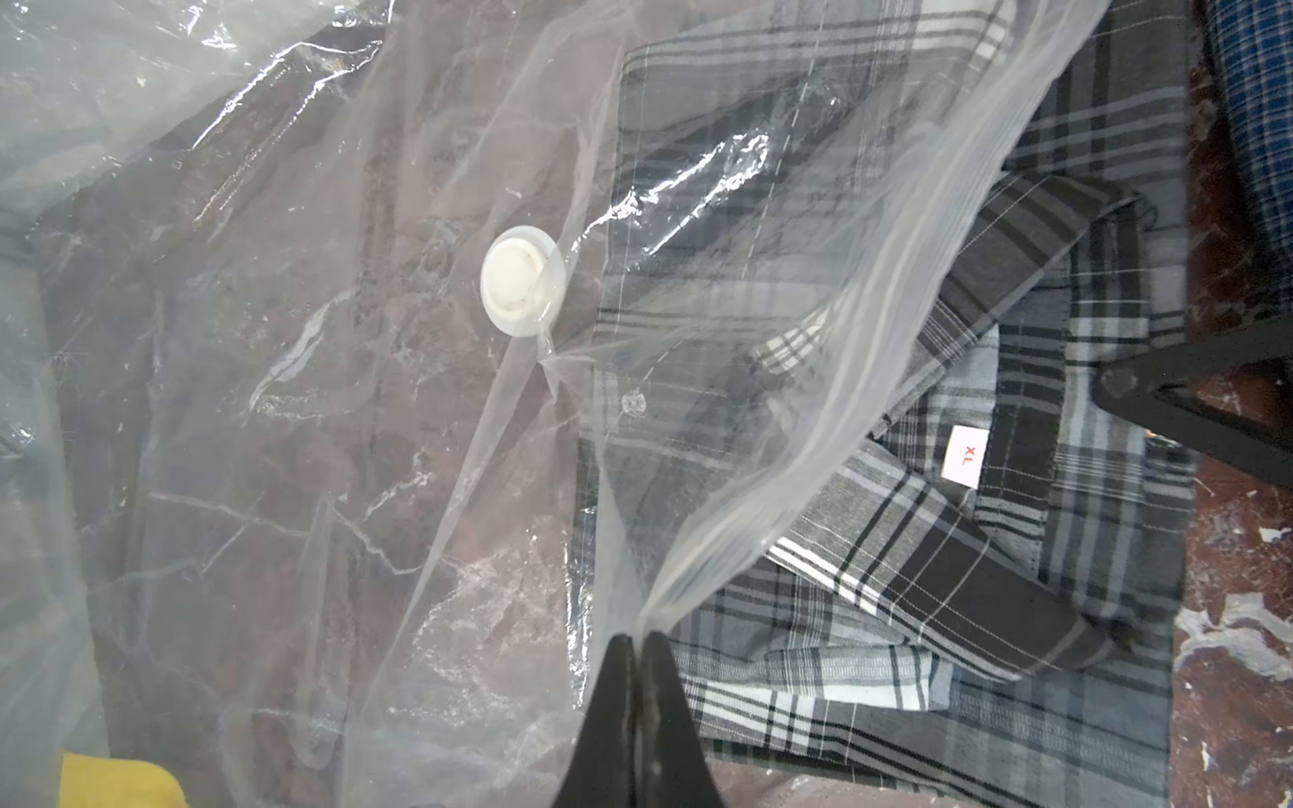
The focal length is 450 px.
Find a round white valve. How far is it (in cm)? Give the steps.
Pixel: (522, 267)
Edge pixels: (523, 225), (523, 336)
Apparent span = 336 - 225 = 111 px
Real span ≈ 5.8 cm
Depth = focal length * real span / apparent span = 450 * 5.8 / 111 = 23.5 cm
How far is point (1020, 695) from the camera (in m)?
0.17
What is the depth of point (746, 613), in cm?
20.0
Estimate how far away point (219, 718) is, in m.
0.29
